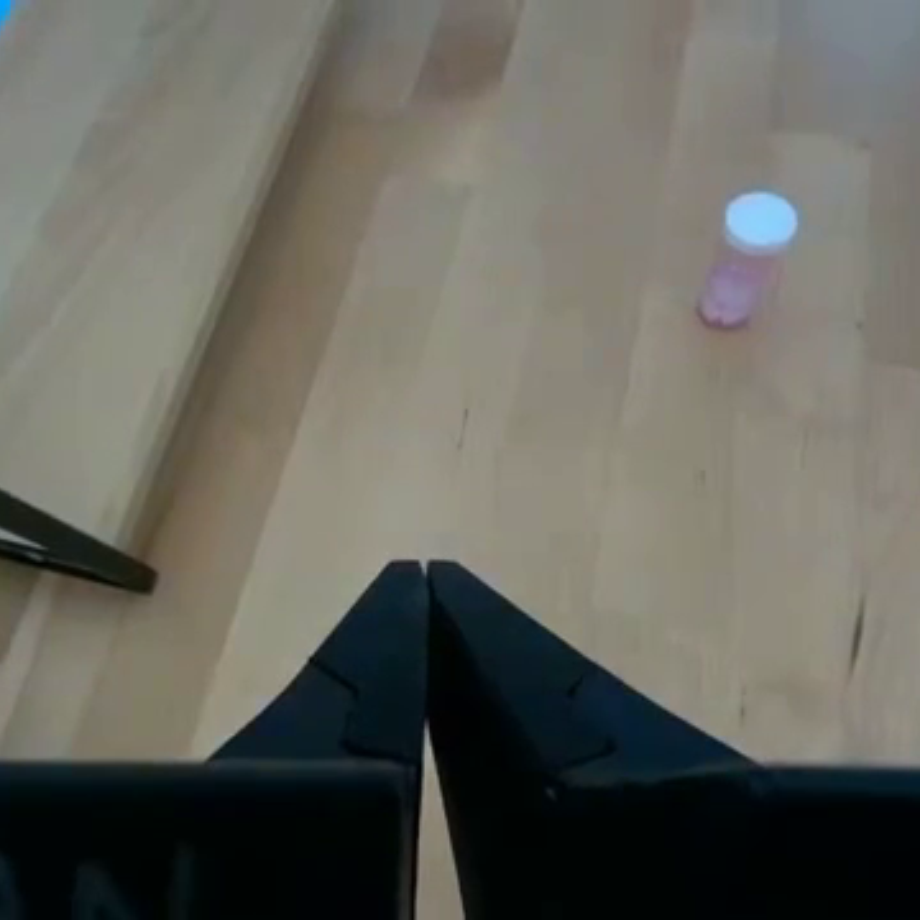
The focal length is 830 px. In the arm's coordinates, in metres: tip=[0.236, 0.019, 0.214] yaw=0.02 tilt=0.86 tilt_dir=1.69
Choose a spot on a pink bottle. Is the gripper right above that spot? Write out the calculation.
Pink bottle: pixel (760, 215)
Going straight down, the gripper lands at: (446, 811)
Gap right in the picture ≈ 0.136 m
Gap up in the picture ≈ 0.208 m
Picture right, in the arm's axes = (cos(yaw), sin(yaw)) = (cos(0.02), sin(0.02)) = (1.000, 0.020)
Picture up, in the arm's axes = (-sin(yaw), cos(yaw)) = (-0.020, 1.000)
Move = gap right × picture right + gap up × picture up = 0.136 × (1.000, 0.020) + 0.208 × (-0.020, 1.000) = (0.132, 0.211) m
Goal = tip + move = (0.236, 0.019) + (0.132, 0.211) = (0.368, 0.230) m
Distance to move = √(0.132² + 0.211²) = 0.249 m
Lined up (within 0.02 m)? 0.249 ≥ 0.02, so no
